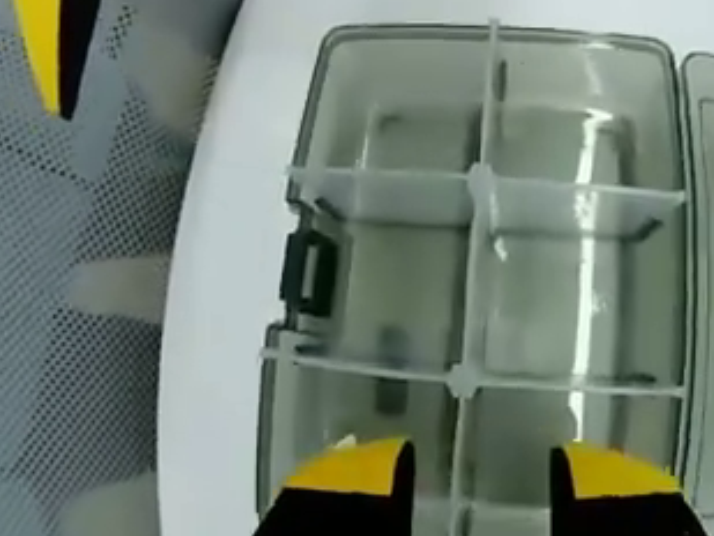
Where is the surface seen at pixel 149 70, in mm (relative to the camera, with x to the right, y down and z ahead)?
(-111, -94, 219)

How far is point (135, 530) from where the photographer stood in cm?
21.4

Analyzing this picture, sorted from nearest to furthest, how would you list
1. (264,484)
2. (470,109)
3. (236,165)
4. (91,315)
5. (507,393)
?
(264,484)
(507,393)
(470,109)
(236,165)
(91,315)

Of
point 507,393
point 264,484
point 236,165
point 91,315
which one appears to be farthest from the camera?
point 91,315

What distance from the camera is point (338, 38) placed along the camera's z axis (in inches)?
5.89

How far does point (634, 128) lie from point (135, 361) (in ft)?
0.88

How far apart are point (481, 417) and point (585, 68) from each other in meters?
0.12

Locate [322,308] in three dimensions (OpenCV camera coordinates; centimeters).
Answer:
(-1.2, 1.4, 16.6)

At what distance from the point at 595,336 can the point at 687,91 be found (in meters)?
0.09

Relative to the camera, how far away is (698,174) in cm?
12.2

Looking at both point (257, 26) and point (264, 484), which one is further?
point (257, 26)

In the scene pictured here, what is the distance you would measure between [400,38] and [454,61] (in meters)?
0.02

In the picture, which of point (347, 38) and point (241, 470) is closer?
point (347, 38)

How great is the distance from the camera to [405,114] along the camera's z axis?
18.7 cm

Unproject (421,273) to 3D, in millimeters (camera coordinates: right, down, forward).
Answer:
(23, 2, 175)

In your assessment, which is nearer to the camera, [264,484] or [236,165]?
[264,484]

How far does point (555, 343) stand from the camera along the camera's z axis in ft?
0.51

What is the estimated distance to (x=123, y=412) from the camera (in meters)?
0.25

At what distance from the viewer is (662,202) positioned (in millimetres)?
111

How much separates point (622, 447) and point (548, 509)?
0.03 m

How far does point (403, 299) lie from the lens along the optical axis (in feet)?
0.57

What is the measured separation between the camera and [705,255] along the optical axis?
0.12m

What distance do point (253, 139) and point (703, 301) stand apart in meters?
0.18
